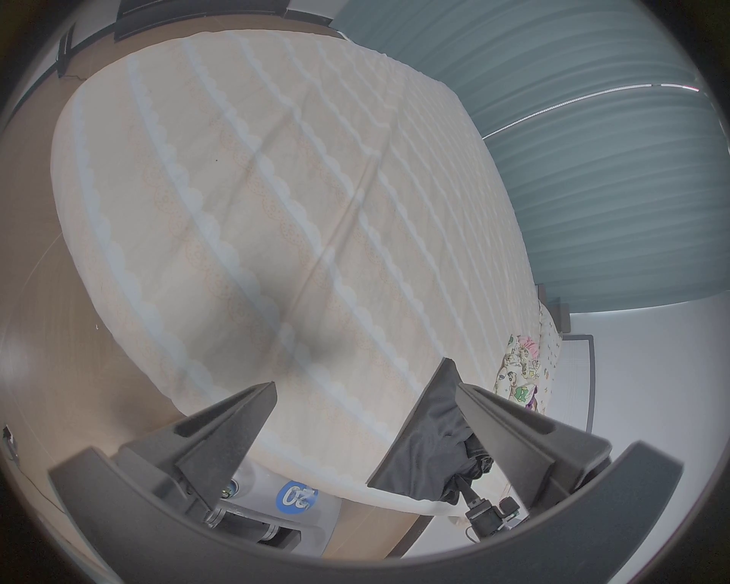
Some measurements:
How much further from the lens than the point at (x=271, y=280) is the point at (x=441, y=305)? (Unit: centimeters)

15.0 centimetres

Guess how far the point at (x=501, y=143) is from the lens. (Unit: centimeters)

97.2 centimetres

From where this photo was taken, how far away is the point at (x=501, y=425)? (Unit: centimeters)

5.3 centimetres

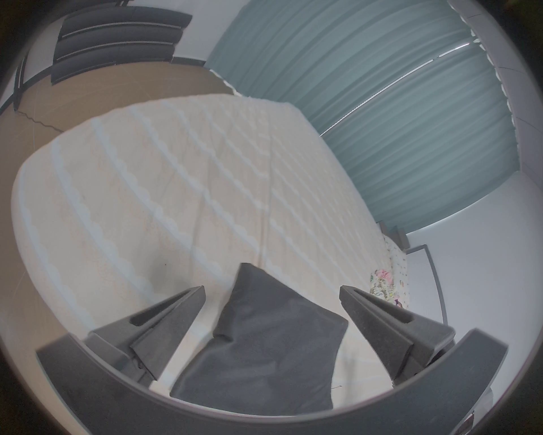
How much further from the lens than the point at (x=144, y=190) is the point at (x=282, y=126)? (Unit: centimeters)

42.2 centimetres

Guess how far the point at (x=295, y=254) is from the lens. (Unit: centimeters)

30.9 centimetres

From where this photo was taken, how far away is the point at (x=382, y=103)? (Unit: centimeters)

90.9 centimetres

